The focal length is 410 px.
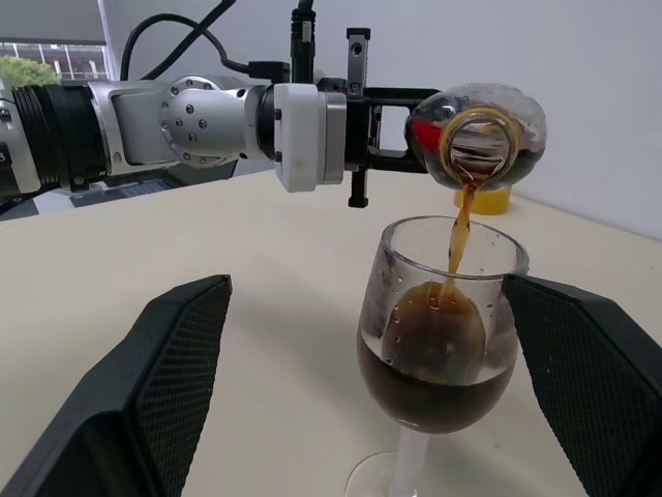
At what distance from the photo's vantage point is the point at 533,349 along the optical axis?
9.0cm

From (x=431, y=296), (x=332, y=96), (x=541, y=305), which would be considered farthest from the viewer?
(x=332, y=96)

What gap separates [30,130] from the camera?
0.731 feet

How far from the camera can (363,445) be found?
11.25 inches

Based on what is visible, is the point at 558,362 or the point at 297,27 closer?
the point at 558,362

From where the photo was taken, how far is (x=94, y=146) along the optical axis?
0.244 metres

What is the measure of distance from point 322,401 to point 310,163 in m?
0.193

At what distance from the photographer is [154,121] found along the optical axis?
255 mm

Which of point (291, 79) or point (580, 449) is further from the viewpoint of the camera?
point (291, 79)

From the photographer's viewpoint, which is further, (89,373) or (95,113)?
(95,113)

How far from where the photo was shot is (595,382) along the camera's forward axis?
0.068 meters

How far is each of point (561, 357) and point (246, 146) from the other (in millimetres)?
216

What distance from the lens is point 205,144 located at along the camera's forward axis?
0.836 ft

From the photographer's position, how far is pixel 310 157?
21.8cm

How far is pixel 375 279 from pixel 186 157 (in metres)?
0.164

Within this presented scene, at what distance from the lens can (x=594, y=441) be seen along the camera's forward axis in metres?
0.068

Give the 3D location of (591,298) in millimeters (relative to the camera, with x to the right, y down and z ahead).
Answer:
(50, 9, 76)

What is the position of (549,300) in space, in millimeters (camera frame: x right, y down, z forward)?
(47, 11, 84)

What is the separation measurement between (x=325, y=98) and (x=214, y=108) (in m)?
0.075

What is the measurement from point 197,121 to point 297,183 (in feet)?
0.258

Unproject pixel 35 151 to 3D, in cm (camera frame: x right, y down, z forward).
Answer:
(-16.2, -5.5, 22.6)

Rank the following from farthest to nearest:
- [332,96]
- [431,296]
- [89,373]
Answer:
[332,96] → [431,296] → [89,373]

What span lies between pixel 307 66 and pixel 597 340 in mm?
204
